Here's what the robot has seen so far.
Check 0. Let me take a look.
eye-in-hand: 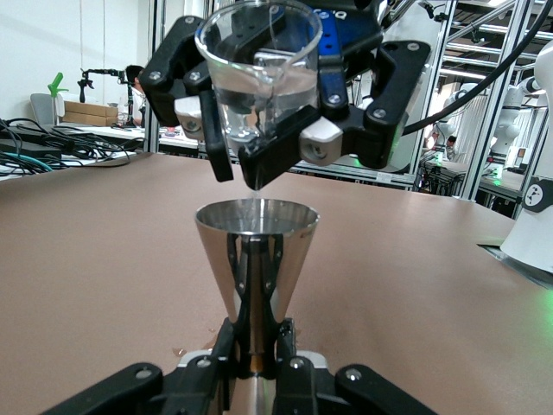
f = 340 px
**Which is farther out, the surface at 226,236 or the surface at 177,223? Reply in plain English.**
Farther: the surface at 177,223

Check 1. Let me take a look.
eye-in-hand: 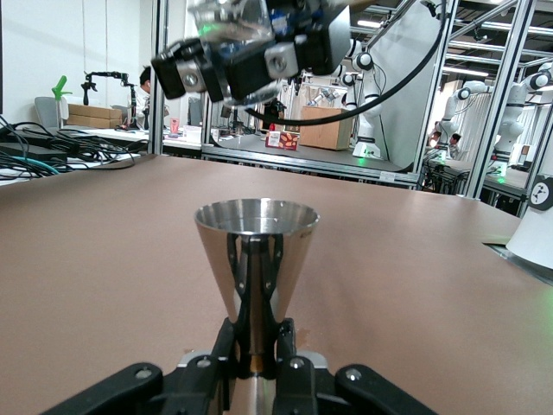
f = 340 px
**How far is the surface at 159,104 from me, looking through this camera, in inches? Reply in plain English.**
It's about 46.7 inches away.

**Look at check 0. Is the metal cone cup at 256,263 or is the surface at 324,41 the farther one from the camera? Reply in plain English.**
The surface at 324,41 sits farther back.

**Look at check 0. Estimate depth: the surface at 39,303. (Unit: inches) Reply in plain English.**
Depth: 11.3 inches.

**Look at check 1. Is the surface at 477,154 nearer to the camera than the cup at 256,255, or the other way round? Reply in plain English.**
The cup at 256,255 is closer.

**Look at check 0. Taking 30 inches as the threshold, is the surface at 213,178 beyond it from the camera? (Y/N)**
Y

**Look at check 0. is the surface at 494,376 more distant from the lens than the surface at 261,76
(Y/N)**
Y

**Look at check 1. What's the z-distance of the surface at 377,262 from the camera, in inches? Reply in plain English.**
Looks like 19.4 inches.

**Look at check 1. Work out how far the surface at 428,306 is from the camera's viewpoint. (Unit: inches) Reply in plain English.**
Around 15.0 inches.

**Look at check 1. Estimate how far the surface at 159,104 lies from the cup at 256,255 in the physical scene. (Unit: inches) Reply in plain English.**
Straight line: 48.0 inches.

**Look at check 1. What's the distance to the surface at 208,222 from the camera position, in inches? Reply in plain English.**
The depth is 5.3 inches.

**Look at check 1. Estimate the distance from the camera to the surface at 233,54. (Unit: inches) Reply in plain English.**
The depth is 10.3 inches.

